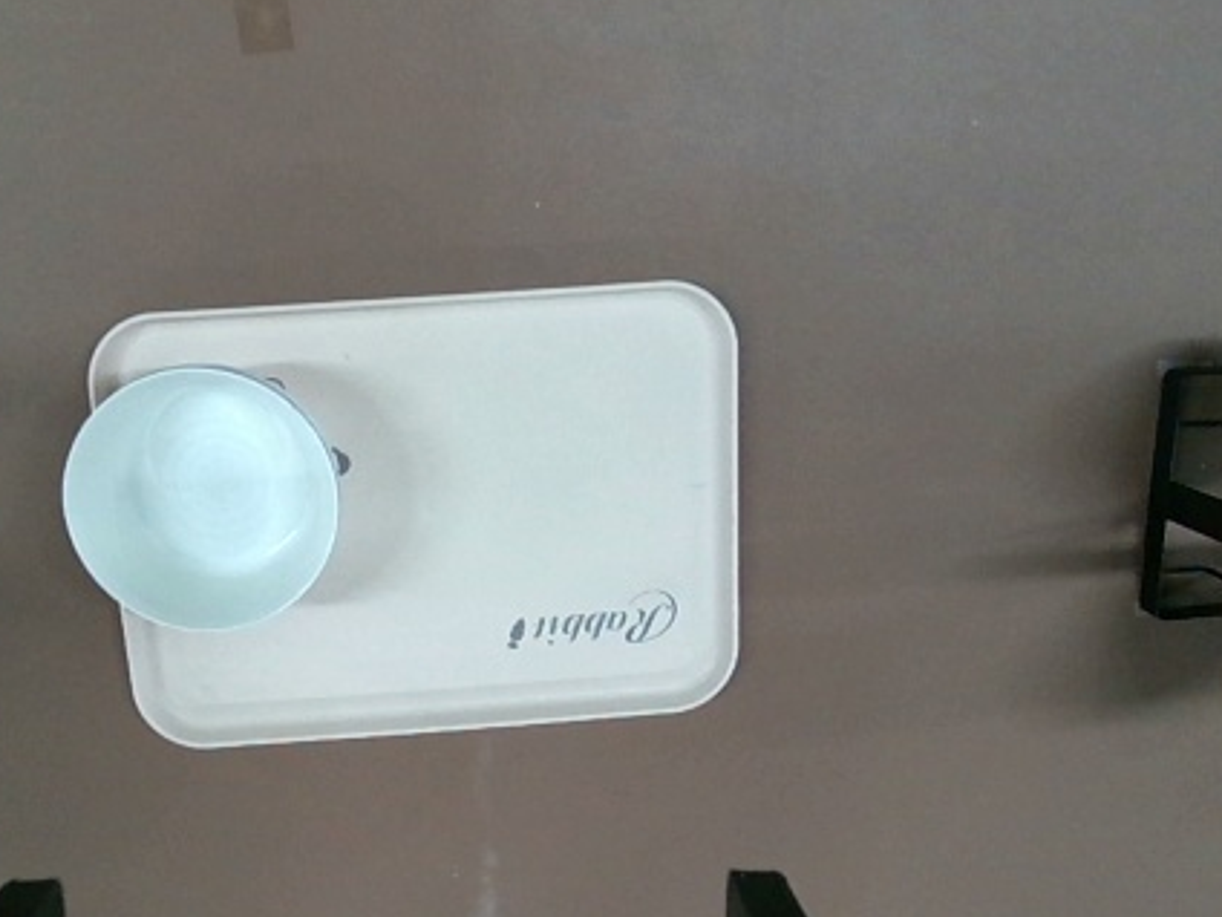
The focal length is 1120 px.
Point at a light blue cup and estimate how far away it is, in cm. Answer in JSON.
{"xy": [197, 488], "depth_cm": 52.4}
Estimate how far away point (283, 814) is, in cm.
58.7
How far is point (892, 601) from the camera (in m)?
0.577
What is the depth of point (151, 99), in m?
0.499
